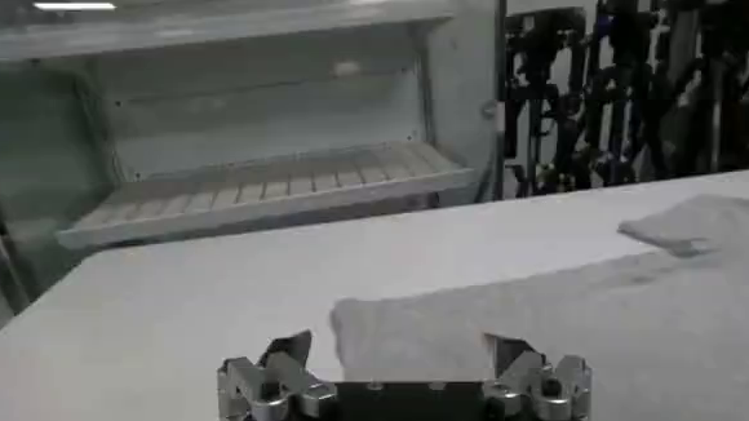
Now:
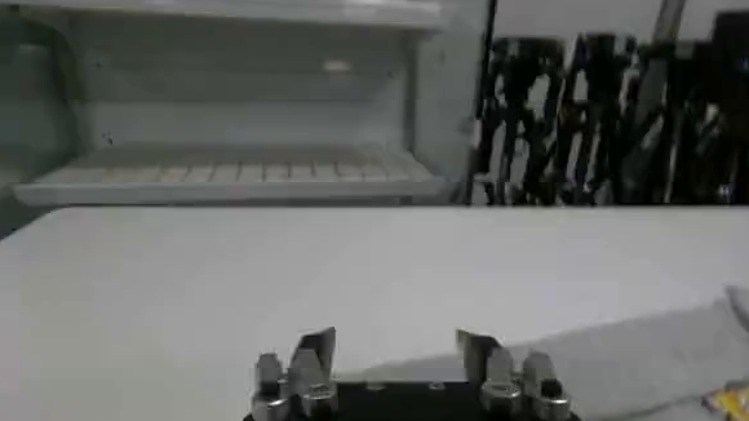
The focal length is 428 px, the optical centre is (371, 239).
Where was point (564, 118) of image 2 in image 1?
[592, 88]
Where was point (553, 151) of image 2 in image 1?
[583, 125]
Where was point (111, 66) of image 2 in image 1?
[130, 102]
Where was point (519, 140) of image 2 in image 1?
[545, 119]
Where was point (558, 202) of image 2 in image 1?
[594, 177]
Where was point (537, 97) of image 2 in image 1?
[560, 71]
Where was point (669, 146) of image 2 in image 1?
[711, 102]
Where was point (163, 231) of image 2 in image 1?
[195, 264]
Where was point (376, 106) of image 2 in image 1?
[392, 104]
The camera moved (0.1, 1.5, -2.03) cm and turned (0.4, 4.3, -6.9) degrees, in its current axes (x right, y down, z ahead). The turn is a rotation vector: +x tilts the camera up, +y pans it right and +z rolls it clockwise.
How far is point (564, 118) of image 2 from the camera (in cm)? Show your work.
Same point in image 1: (592, 88)
Lens distortion: small
Without the rotation = (592, 88) rotated by (-0.4, -4.3, 6.9) degrees = (568, 121)
Parallax in x = 568 - 564 = 4 px, too small to triangulate
Depth ≈ 115.9 cm
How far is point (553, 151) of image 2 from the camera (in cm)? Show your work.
Same point in image 1: (583, 125)
Lens distortion: small
Without the rotation = (583, 125) rotated by (-0.4, -4.3, 6.9) degrees = (555, 155)
Parallax in y = 155 - 151 = 4 px, too small to triangulate
Depth ≈ 121.2 cm
